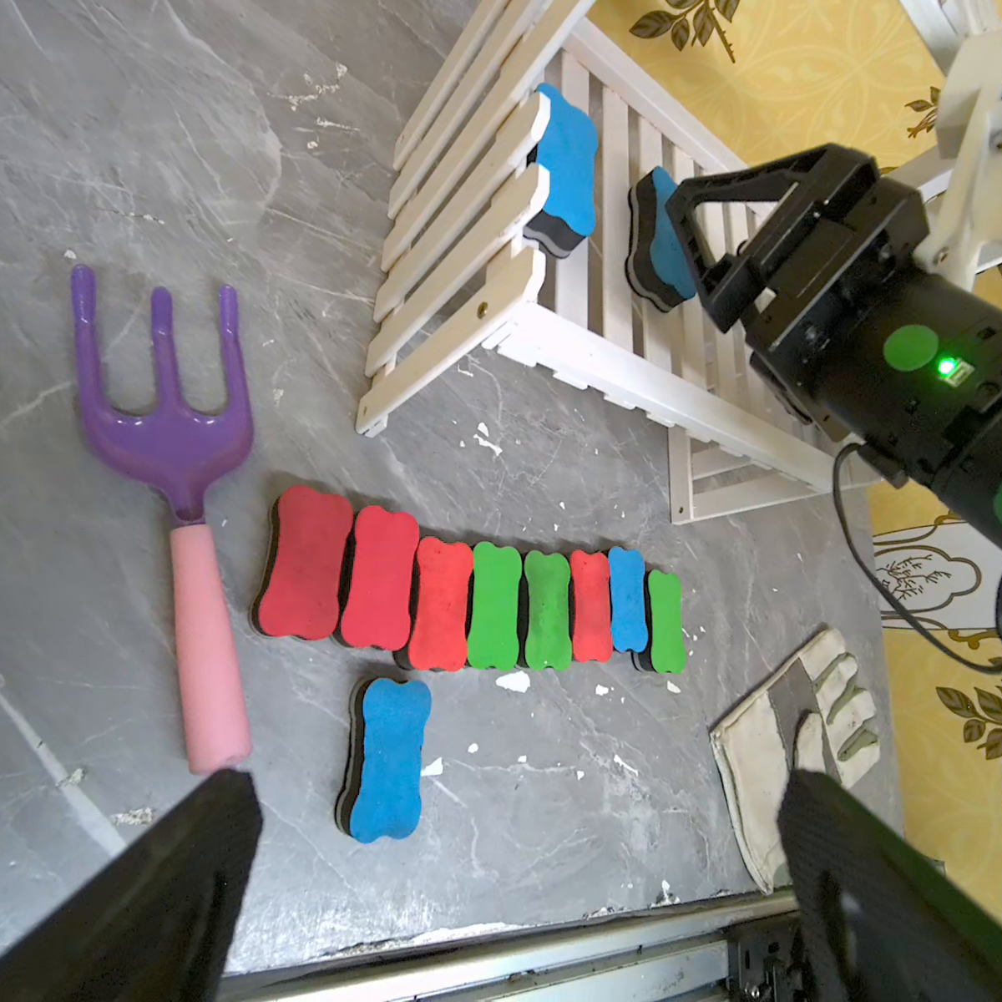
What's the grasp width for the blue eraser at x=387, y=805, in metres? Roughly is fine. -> About 0.03 m.
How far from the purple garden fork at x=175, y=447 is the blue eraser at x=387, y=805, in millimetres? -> About 196 mm.
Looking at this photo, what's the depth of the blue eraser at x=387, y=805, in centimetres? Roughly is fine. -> About 28 cm.
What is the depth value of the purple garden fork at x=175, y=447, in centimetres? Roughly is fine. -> About 27 cm.
